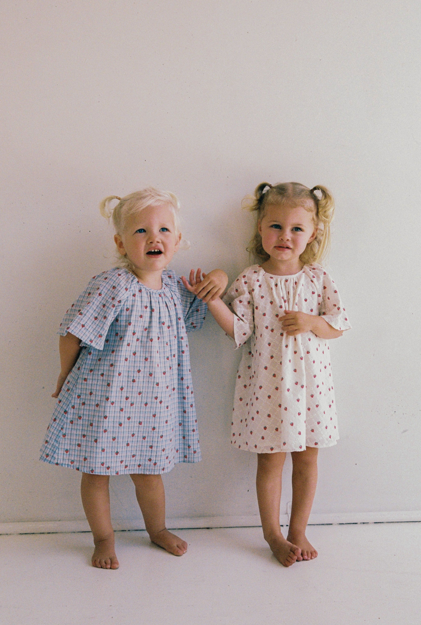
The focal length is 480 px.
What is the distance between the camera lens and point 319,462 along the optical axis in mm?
1459

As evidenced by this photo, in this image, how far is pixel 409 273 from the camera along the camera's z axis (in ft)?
4.75

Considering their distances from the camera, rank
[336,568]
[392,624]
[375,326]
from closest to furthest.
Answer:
[392,624], [336,568], [375,326]

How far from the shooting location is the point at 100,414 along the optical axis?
1.20 metres

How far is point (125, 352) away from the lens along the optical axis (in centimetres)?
122

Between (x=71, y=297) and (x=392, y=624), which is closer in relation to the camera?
(x=392, y=624)

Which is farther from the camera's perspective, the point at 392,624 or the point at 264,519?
the point at 264,519

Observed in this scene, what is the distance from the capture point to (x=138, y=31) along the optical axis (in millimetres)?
1318

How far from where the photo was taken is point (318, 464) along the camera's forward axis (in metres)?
1.46

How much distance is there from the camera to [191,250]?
54.8 inches

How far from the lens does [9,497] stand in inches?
55.0

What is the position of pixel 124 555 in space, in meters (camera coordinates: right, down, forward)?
(-0.23, 0.64, 1.28)

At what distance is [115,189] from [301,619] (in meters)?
1.15

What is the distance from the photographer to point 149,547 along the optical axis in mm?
1316

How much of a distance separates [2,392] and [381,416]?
44.1 inches

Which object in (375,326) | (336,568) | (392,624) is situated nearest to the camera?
(392,624)

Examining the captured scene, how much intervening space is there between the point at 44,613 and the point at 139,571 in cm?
24

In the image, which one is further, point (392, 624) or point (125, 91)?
point (125, 91)

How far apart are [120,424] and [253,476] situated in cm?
47

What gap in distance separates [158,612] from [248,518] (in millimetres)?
451

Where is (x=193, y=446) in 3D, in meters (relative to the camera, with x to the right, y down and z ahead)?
(-0.05, 0.37, 1.33)

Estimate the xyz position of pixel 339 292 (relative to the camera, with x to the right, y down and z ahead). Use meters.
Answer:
(0.38, -0.06, 1.44)

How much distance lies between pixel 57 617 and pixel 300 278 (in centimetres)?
99
